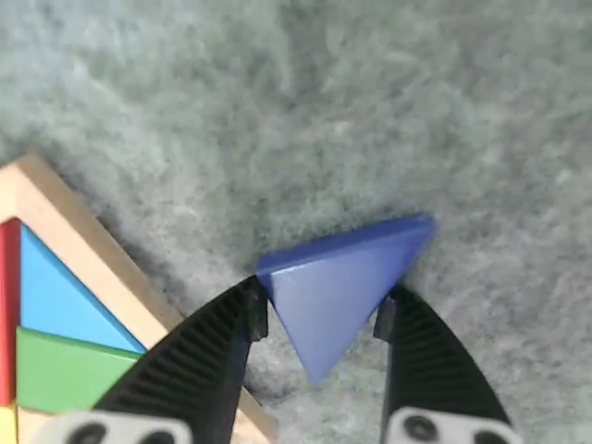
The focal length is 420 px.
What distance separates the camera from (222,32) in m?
0.086

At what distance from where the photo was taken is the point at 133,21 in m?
0.086

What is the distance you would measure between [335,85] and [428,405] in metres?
0.067

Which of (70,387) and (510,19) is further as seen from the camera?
(70,387)

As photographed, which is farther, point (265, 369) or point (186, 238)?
point (265, 369)

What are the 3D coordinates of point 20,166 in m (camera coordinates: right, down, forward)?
(-0.061, -0.012, 0.095)

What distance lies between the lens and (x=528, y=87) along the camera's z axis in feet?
0.296

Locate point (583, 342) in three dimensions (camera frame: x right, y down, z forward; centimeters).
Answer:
(9.1, 3.9, 13.1)

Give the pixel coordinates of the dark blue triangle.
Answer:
(337, 278)

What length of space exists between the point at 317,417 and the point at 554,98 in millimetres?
129

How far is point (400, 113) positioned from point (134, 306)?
0.087 m

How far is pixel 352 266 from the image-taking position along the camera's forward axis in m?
0.106

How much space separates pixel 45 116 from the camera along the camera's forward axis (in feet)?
0.319

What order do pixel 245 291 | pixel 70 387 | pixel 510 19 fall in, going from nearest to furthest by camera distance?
pixel 510 19 → pixel 245 291 → pixel 70 387

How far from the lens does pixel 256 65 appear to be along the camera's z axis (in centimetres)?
9.0

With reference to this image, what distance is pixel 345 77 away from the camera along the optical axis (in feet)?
0.296

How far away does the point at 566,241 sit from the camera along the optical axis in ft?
0.365

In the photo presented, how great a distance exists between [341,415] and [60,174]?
12.4 centimetres
